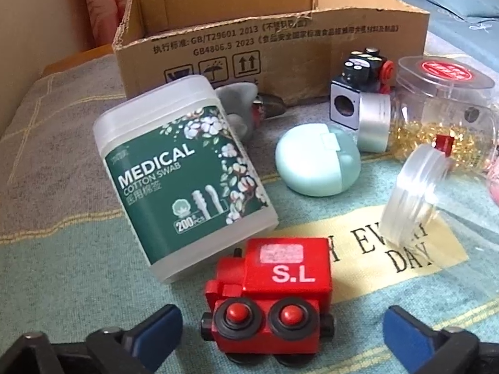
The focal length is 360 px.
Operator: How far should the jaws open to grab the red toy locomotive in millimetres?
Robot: Around 49 mm
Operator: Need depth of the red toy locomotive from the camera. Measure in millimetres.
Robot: Around 137 mm
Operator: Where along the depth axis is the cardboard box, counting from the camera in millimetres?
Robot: Around 225 mm
